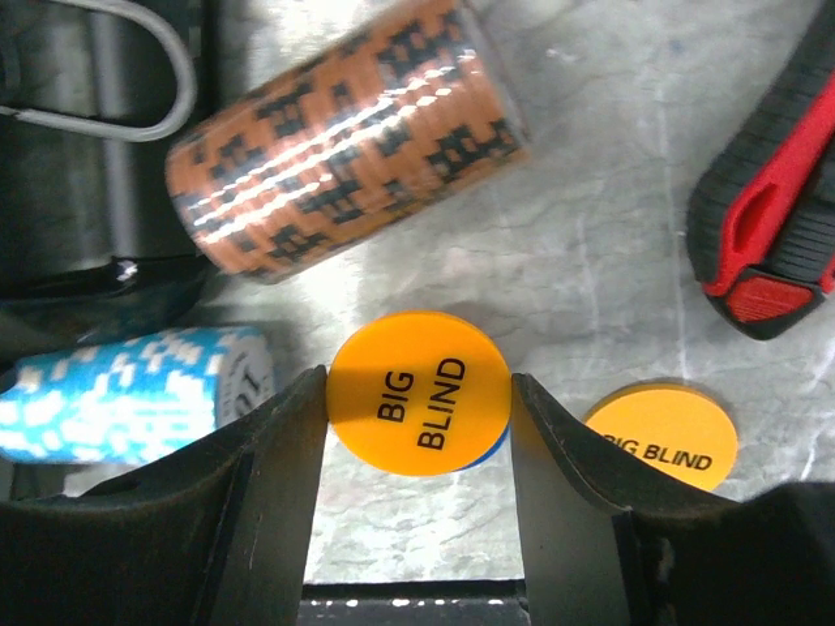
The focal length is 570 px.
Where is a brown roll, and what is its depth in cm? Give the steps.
Location: (386, 123)
Endpoints: (185, 222), (496, 63)
Apparent size = √((496 - 185)² + (222 - 63)²) = 349 px
Real size ≈ 6.9 cm
Distance = focal length · real size / apparent size = 570 · 6.9 / 349 = 11.3 cm
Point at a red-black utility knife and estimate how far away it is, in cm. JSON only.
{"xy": [812, 181], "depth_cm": 11.9}
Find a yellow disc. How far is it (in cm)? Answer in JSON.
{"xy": [420, 377], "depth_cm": 14.4}
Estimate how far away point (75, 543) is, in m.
0.047
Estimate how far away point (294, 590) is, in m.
0.108
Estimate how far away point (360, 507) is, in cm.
20.5
